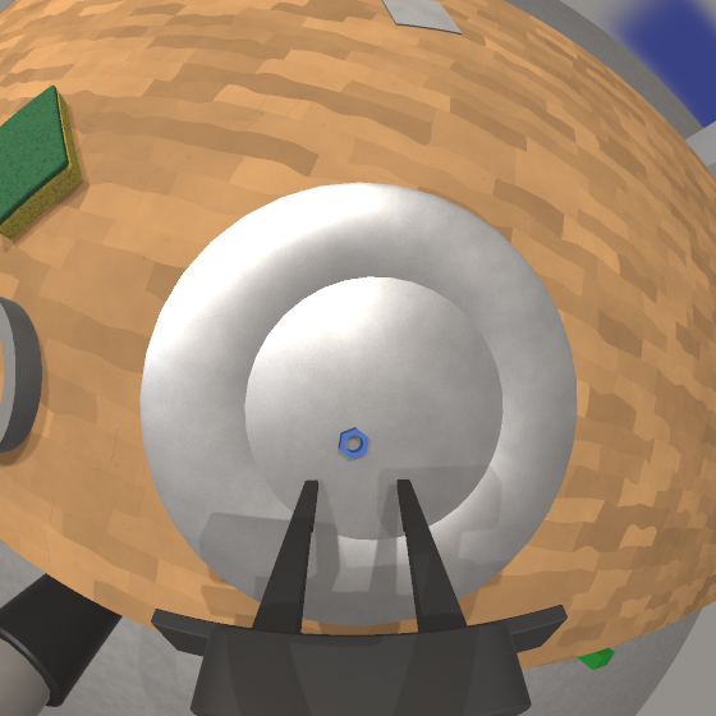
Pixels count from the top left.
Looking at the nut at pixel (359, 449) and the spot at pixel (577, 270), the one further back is the spot at pixel (577, 270).
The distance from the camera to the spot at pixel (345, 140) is seven inches.
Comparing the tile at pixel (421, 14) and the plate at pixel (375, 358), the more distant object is the tile.
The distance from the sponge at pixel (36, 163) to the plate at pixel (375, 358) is ten inches.
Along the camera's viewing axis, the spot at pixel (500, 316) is seven inches out.
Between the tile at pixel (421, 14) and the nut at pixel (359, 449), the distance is fifteen inches.
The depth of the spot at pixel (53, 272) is six inches.
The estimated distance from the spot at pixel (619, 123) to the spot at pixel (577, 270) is ten inches.
